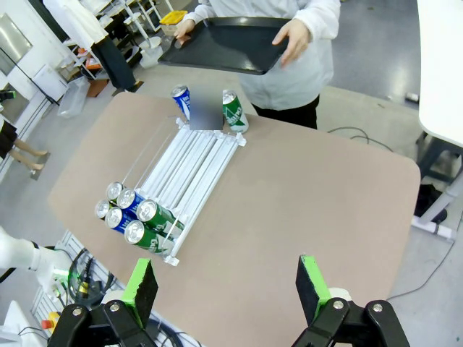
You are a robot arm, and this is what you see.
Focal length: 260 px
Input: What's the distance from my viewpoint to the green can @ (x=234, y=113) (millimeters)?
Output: I'd say 660 mm.
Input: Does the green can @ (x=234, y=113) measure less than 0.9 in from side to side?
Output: No.
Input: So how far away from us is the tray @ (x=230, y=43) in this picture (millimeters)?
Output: I'd say 672 mm.
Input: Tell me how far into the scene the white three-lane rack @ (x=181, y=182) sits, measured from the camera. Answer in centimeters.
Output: I'd estimate 71.2 cm.
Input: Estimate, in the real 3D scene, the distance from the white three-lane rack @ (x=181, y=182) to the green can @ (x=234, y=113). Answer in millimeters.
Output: Roughly 233 mm in a straight line.
